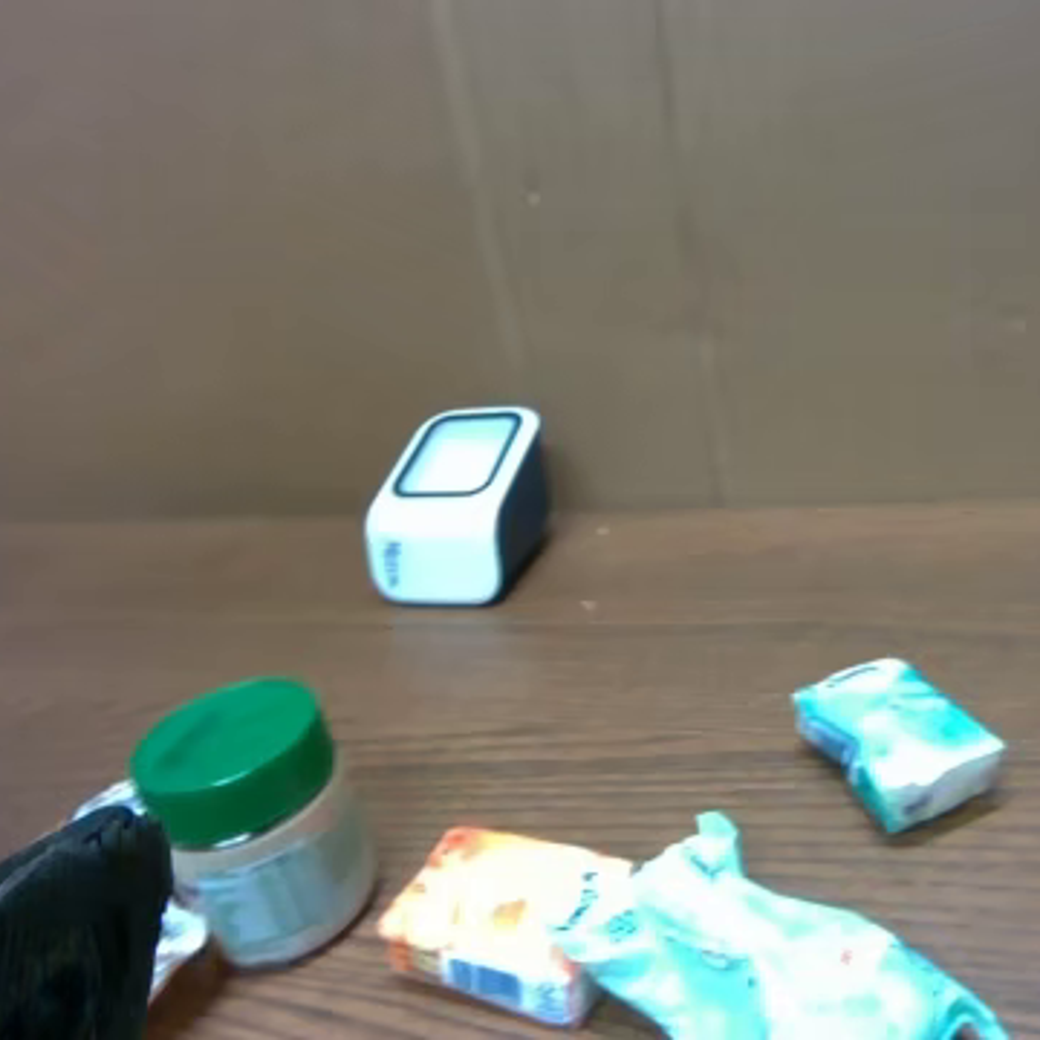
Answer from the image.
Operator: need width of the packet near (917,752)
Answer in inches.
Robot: approximately 2.7 inches
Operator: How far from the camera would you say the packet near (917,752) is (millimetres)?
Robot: approximately 347 millimetres
